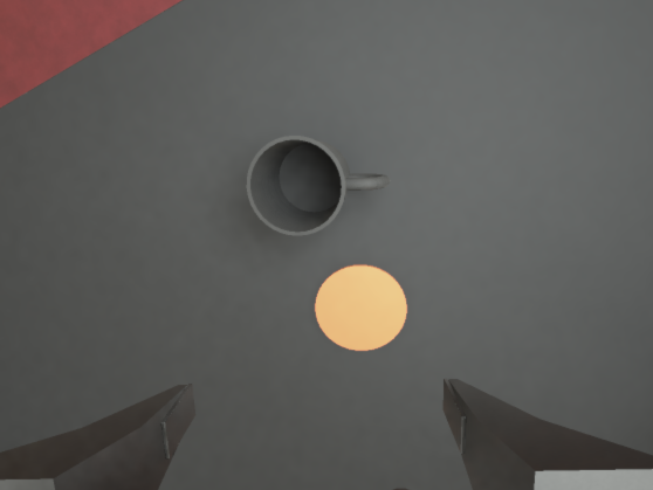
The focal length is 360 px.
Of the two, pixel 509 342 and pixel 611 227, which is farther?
pixel 509 342

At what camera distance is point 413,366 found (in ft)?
1.38

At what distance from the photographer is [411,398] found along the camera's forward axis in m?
0.43

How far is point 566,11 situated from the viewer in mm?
317

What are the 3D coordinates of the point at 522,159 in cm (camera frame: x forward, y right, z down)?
(35.2, 19.5, -8.5)

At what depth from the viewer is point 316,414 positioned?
1.471 feet

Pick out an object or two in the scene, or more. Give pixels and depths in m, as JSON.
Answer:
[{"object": "mug", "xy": [302, 184], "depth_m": 0.377}, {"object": "coaster", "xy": [361, 308], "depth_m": 0.404}]

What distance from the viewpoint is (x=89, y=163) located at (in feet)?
1.31

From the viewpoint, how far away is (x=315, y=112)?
1.187 feet

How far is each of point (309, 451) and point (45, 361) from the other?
34.5 cm

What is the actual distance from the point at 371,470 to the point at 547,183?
1.295 ft

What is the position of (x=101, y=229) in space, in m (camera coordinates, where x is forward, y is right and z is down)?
(0.416, -0.251, -0.017)

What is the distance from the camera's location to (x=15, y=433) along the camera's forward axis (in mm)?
500

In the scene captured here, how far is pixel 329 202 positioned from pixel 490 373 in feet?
0.88

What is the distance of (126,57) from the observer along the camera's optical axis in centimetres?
36.7

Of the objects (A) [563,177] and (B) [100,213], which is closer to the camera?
(A) [563,177]

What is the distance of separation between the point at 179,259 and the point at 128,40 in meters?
0.23
